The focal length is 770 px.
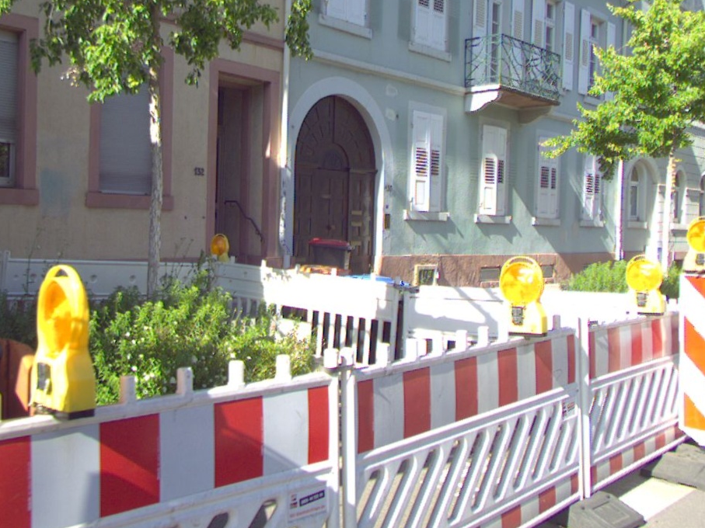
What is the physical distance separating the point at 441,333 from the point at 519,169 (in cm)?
1326

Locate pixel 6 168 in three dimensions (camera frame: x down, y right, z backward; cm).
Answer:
(-118, -442, -933)

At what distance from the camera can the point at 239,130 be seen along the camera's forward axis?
13.1 m

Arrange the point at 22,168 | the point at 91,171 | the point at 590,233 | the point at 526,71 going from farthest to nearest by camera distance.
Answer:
the point at 590,233, the point at 526,71, the point at 91,171, the point at 22,168

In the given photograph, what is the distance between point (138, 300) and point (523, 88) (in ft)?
42.7

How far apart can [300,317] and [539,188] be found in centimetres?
1371

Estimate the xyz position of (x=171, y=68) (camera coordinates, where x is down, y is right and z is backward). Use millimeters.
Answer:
(-2772, -2657, -11024)

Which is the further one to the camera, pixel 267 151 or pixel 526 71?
pixel 526 71

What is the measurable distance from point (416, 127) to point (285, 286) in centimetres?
914

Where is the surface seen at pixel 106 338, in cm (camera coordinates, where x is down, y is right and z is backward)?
(54, -183, -559)

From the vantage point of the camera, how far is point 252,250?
43.1ft

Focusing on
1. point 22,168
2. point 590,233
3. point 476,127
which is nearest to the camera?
point 22,168

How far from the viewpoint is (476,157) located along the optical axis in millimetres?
17821

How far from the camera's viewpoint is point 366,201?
15132 mm

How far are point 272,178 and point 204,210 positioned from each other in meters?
1.61

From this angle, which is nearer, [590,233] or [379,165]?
[379,165]

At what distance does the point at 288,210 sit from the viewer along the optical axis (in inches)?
520

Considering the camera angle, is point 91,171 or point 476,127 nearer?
point 91,171

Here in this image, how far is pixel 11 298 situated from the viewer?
598cm

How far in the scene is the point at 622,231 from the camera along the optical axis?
2418 cm

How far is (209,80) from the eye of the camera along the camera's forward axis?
1163 centimetres

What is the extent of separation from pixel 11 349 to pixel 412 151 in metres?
11.2

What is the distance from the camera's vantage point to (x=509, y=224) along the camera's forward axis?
19.1 m
